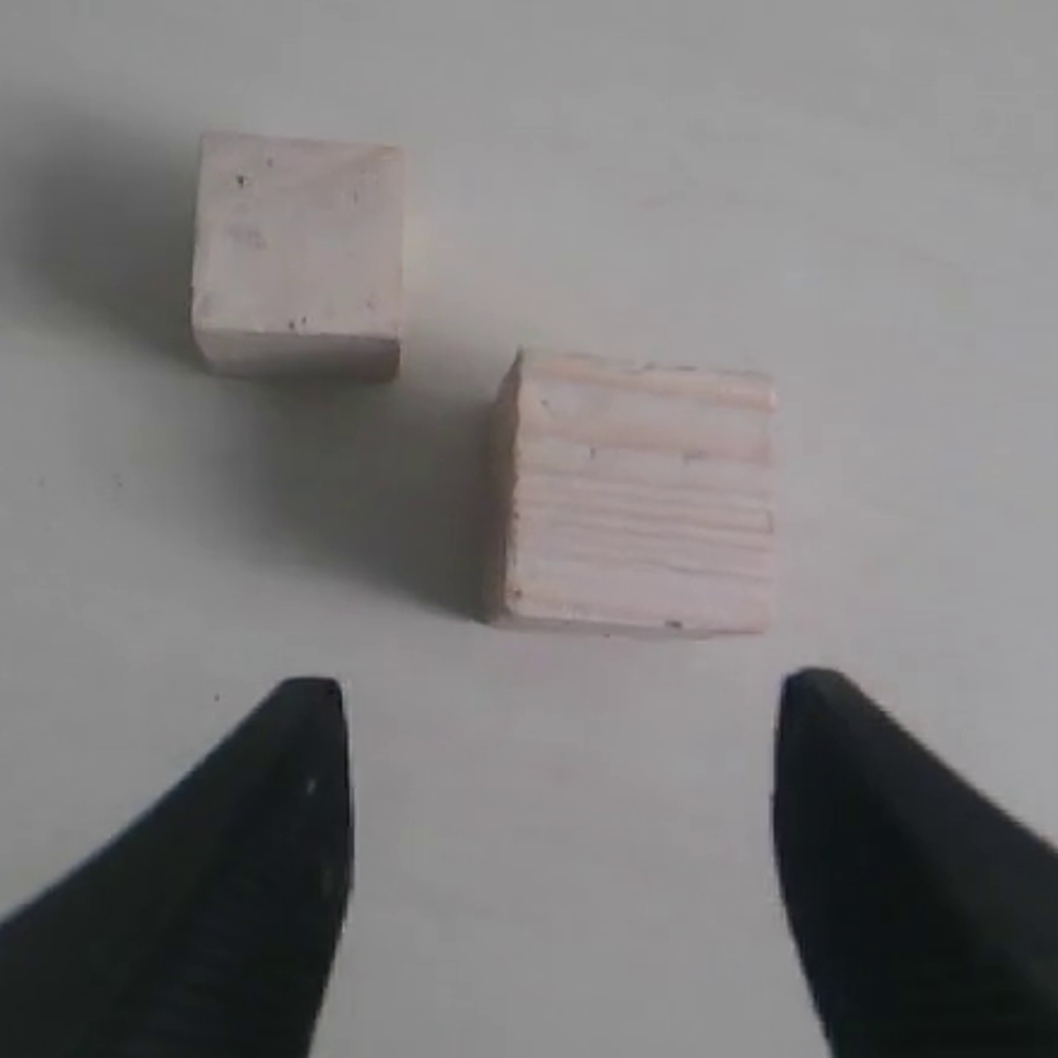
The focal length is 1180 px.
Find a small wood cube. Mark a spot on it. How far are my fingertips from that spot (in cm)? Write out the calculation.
Where the fingertips would meet: at (563, 767), depth ≈ 12.0 cm
Small wood cube: at (635, 516), depth ≈ 21.8 cm
Forward = object depth − fingertip depth = 21.8 − 12.0 = 9.8 cm
Right of the fingertips ≈ 1.4 cm
Down from the fingertips ≈ -1.8 cm
Total distance = √(forward² + right² + down²) = √(9.8² + 1.4² + (-1.8)²) = 10.1 cm
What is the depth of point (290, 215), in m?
0.234
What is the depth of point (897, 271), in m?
0.293
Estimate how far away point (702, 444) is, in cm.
22.3
